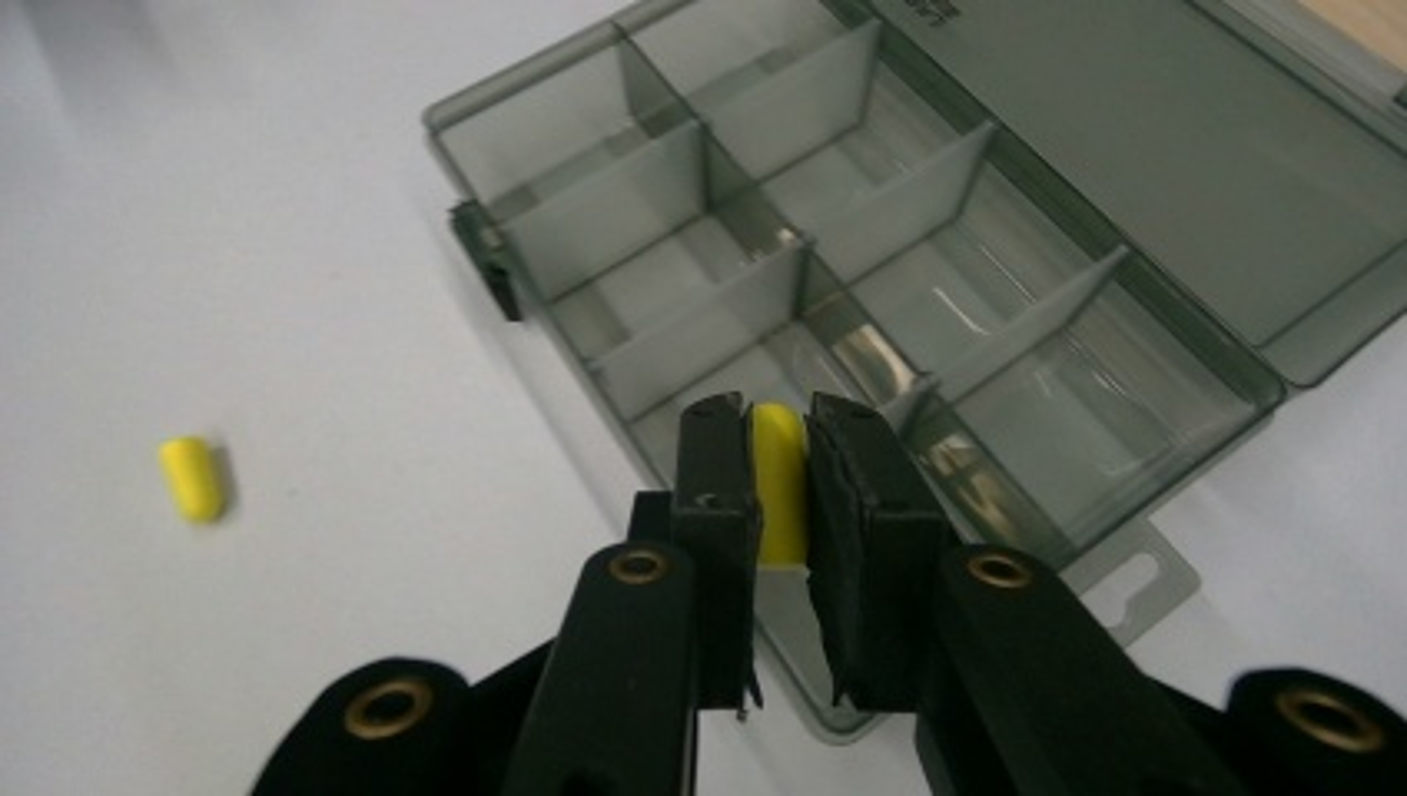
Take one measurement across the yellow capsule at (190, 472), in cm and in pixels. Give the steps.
Actual span ≈ 2.5 cm
Edges: (179, 439), (207, 521)
Apparent span = √((207 − 179)² + (521 − 439)²) = 87 px
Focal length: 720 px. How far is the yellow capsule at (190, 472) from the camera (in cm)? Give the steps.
Distance from the camera = focal length × actual span / apparent span = 720 × 2.5 / 87 = 20.7 cm
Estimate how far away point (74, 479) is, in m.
0.218
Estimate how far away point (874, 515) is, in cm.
7.3
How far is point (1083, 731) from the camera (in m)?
0.049
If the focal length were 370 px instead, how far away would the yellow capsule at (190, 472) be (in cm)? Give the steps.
Distance from the camera = focal length × actual span / apparent span = 370 × 2.5 / 87 = 10.6 cm
